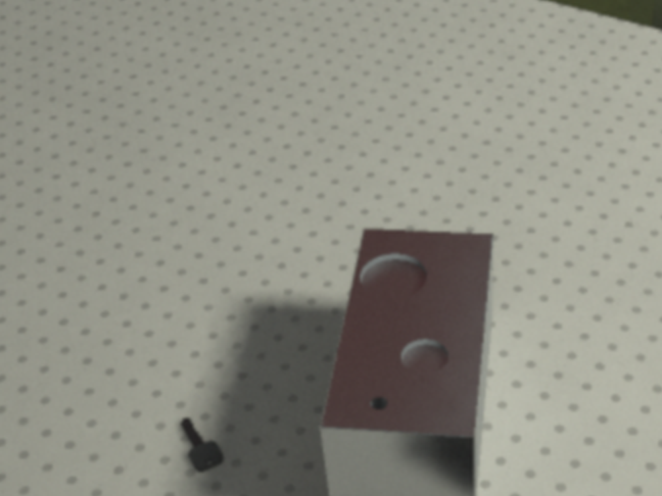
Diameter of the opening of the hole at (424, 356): 29 millimeters
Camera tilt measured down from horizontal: 41 deg
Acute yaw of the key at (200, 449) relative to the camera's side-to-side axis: 63 deg
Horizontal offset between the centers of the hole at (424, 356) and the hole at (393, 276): 75 millimeters
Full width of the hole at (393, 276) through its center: 44 millimeters
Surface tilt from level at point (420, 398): 0 deg
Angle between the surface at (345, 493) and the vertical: 0 deg
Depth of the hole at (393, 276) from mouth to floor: 4 millimeters
